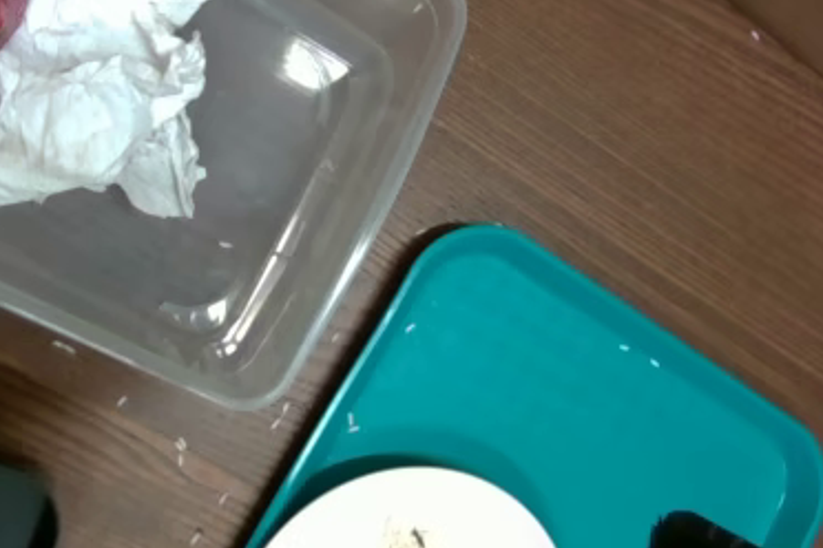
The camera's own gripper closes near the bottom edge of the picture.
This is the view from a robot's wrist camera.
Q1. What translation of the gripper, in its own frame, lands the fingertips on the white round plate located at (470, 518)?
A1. right 8.6 cm, down 20.7 cm and forward 21.7 cm

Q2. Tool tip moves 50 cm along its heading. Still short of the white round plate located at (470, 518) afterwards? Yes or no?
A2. no

